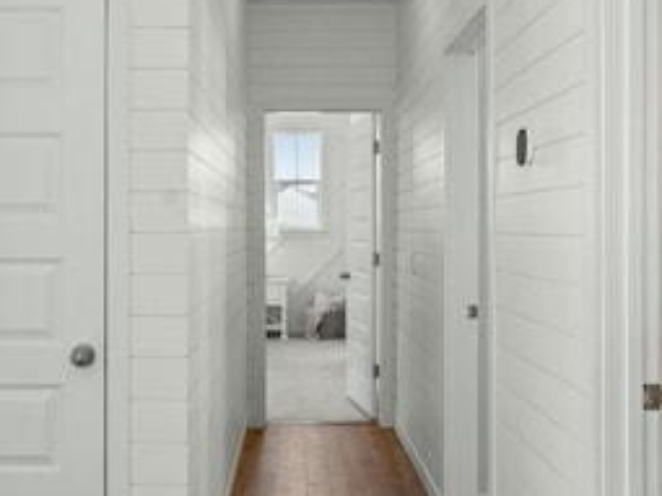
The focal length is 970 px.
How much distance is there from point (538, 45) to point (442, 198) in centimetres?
174

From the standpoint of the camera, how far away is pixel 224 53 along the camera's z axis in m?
4.12

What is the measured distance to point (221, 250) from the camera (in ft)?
13.0

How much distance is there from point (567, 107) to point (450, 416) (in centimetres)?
222

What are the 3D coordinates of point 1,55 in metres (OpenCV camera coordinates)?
(-0.94, -0.55, 2.70)

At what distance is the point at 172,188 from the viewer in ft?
9.01

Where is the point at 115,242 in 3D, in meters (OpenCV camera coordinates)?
(-0.62, -0.01, 2.72)

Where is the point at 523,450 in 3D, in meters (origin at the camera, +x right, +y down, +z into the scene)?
(0.56, 0.60, 2.91)

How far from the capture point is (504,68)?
3.08m

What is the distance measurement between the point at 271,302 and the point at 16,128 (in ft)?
27.3

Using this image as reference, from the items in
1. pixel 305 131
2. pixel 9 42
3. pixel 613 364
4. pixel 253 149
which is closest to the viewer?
pixel 613 364

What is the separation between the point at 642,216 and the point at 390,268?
4.10 m

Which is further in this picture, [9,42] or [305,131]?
[305,131]

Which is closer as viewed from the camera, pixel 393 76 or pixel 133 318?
pixel 133 318

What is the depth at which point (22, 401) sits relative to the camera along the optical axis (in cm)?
272

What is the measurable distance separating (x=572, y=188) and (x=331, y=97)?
395 cm

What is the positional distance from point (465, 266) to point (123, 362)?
79.2 inches

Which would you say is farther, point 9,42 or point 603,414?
point 9,42

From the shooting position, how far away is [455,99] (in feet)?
14.3

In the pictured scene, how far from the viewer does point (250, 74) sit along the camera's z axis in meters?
6.21

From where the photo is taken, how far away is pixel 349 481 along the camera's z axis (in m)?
5.00

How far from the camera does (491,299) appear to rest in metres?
3.31

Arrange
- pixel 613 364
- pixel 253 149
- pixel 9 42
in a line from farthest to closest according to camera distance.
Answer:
1. pixel 253 149
2. pixel 9 42
3. pixel 613 364
